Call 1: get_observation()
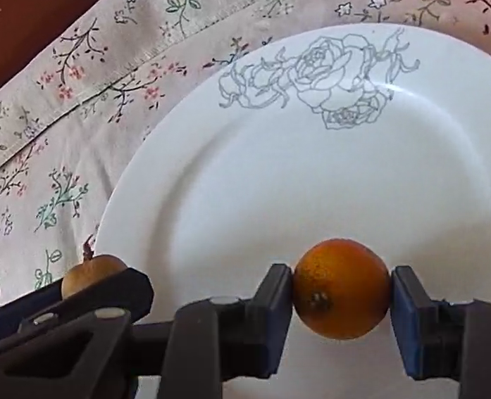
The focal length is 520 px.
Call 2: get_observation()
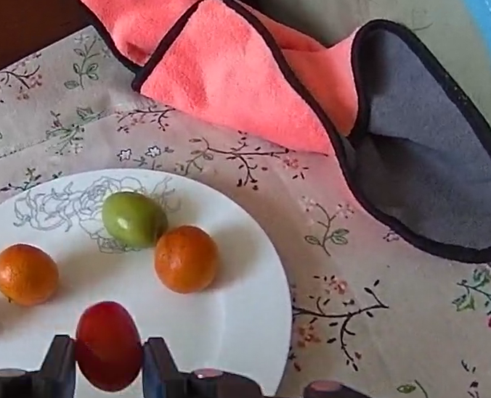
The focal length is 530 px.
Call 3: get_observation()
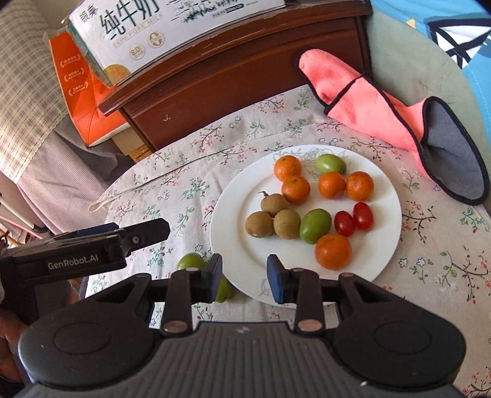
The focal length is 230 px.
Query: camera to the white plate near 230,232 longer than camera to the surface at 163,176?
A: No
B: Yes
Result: A
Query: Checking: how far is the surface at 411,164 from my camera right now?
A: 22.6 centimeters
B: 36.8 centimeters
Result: A
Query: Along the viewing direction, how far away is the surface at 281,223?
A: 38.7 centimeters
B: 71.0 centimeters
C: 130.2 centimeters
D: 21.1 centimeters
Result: D
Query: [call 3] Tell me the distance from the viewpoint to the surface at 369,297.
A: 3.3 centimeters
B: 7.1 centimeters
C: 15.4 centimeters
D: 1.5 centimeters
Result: B
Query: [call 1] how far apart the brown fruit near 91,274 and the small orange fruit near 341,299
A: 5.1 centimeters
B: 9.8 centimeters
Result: B
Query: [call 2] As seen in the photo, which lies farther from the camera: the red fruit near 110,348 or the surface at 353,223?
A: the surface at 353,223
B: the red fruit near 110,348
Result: A
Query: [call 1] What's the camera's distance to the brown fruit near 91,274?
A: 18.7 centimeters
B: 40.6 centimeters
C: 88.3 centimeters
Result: A
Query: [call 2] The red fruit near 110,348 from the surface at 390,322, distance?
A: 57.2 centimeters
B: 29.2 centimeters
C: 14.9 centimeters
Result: C
